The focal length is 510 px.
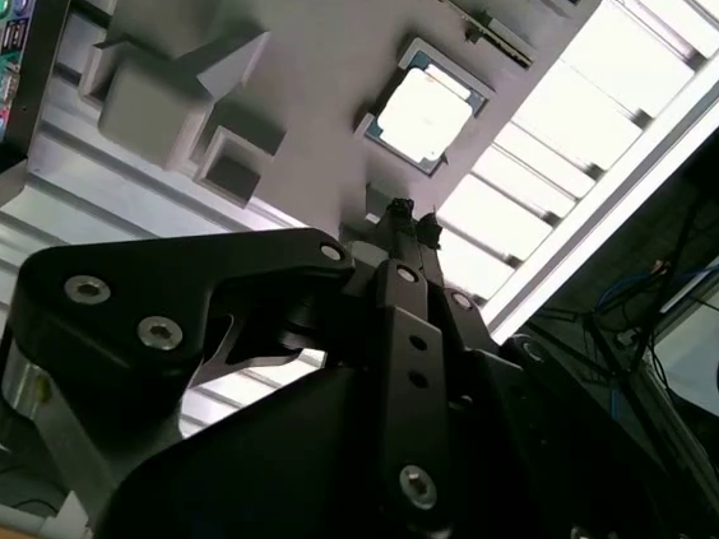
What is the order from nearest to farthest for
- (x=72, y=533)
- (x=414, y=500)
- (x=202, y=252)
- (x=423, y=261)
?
(x=414, y=500) → (x=202, y=252) → (x=423, y=261) → (x=72, y=533)

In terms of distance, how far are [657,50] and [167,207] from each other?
1.031ft

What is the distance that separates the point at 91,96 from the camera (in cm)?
26.0

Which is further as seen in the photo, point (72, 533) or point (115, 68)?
point (72, 533)

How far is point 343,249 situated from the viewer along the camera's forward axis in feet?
0.399

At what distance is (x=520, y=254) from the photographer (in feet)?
1.165

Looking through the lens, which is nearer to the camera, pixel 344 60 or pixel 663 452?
pixel 344 60

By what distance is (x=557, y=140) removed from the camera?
31.2cm

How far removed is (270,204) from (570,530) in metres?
0.291

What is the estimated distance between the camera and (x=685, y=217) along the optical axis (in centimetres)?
123.0

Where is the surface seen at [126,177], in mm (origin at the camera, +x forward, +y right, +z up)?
(332, -152, 60)

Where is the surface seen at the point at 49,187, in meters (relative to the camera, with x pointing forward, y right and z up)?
(0.337, -0.207, 0.054)

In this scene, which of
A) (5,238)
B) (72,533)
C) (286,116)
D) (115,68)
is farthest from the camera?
(72,533)

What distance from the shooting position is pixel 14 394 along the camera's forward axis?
0.259 ft

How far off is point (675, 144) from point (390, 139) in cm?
17.9

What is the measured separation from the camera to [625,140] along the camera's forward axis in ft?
1.018

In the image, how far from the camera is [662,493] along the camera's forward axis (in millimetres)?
87

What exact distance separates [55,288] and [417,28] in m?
0.253

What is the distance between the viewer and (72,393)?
0.236ft

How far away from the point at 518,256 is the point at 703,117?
0.138 metres

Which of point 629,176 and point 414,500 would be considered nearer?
point 414,500

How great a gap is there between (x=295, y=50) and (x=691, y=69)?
0.228 metres

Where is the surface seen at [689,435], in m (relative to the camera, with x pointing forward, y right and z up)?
(1.070, 0.711, -0.358)
